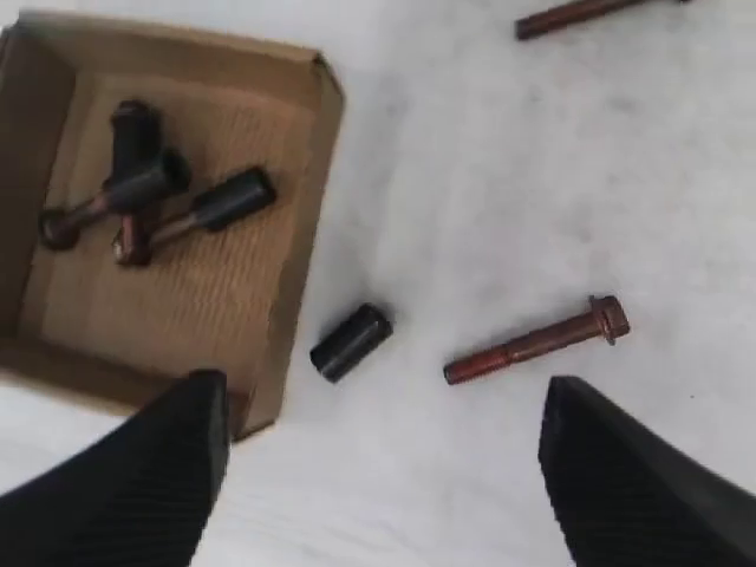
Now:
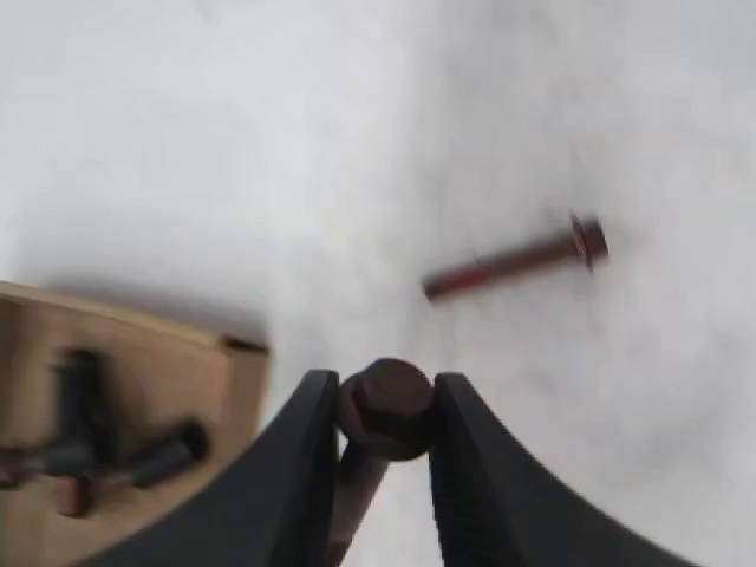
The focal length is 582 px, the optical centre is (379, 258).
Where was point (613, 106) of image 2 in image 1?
out of view
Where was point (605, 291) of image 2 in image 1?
[689, 28]
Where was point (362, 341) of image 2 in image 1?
[437, 89]
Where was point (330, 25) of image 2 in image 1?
out of view
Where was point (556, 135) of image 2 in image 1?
out of view
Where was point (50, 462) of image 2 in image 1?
[113, 194]
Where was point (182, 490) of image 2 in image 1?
[248, 239]
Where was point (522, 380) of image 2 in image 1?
[601, 118]
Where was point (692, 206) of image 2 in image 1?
out of view
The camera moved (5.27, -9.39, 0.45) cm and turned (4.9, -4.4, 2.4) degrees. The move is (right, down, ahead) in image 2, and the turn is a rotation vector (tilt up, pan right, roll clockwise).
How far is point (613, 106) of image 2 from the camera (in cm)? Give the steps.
Match in image 1: out of view, so can't triangulate
Estimated depth ≈ 24.1 cm
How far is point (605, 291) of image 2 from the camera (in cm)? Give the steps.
Match in image 1: (689, 28)
Lens distortion: small
Without the rotation = (689, 28) rotated by (-4.9, 4.4, -2.4) degrees = (729, 61)
Disparity in y = 61 - 291 = -230 px
Pixels from centre = 61 - 258 = -197 px
Depth = (focal length * move down - pixels from centre * move ahead) / disparity = (582 * (-9.39) - (-197) * 0.45) / (-230) = (-5464.98 - (-88.65)) / (-230) = -5376.33 / (-230) = 23.4 cm
